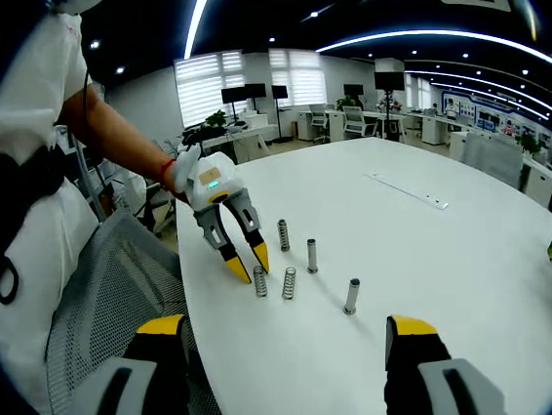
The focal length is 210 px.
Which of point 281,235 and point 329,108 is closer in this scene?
point 281,235

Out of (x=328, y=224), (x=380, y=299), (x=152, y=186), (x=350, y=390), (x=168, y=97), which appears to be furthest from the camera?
(x=168, y=97)

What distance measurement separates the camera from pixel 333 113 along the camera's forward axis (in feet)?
12.427

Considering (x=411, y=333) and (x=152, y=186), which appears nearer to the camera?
(x=411, y=333)

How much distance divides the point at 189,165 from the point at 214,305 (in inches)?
7.82

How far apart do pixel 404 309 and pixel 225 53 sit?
5.362 metres

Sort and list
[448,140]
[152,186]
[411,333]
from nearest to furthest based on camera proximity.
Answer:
[411,333]
[152,186]
[448,140]

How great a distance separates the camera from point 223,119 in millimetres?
3063

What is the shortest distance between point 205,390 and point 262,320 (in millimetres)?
126

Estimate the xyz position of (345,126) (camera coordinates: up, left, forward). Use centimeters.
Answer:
(159.0, -131.9, 359.5)

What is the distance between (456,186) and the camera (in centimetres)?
49.4

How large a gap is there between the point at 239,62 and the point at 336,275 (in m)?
5.242

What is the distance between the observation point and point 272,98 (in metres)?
4.654

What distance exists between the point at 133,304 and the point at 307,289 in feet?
0.892

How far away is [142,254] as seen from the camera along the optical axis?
321 mm

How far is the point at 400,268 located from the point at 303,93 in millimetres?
5673

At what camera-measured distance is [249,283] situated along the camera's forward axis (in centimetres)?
30.1

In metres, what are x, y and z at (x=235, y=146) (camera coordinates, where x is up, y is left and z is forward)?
(0.914, 0.613, 2.962)

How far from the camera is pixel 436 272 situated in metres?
0.244

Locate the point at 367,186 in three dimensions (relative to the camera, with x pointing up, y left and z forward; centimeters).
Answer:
(6.6, -26.3, 55.3)

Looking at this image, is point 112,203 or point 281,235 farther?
point 112,203

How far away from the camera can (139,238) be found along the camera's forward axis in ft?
1.064

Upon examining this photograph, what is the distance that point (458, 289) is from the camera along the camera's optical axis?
0.202m
